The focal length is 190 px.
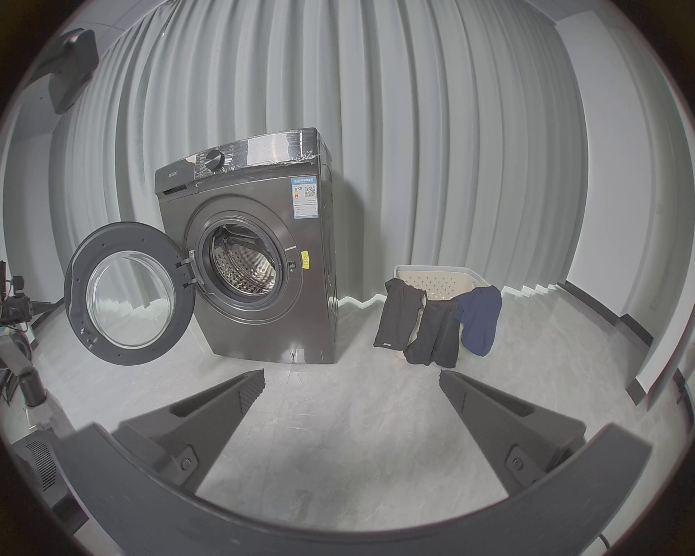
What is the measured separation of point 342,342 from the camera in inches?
35.16

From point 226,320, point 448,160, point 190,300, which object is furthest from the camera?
point 448,160

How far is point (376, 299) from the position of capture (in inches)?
49.05

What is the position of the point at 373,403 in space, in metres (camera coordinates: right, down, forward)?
(0.093, 0.452, 0.599)

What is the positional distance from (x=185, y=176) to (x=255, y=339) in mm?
636

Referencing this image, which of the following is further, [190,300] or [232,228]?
[232,228]

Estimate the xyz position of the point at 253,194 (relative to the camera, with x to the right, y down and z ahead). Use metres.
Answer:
(-0.260, -0.231, 0.464)

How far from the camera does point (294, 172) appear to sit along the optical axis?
44.3cm

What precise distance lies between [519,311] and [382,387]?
1.116 m

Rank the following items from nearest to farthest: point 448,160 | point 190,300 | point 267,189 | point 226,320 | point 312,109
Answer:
point 267,189 < point 190,300 < point 226,320 < point 312,109 < point 448,160

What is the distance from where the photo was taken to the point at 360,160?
87.0 cm

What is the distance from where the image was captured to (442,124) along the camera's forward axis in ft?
2.503

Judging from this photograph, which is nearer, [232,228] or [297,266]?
[297,266]

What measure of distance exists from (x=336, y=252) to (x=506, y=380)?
1068 millimetres

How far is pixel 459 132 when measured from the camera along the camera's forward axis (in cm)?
81.0

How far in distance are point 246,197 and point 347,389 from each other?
73.9cm

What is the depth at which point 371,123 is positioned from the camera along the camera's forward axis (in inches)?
31.01

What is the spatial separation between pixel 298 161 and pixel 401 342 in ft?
2.140

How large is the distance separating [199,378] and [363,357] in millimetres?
755

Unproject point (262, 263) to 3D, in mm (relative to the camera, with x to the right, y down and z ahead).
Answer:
(-412, -68, 872)

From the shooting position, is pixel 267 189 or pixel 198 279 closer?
pixel 267 189

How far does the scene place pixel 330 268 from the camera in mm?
696

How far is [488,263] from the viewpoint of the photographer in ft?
3.920
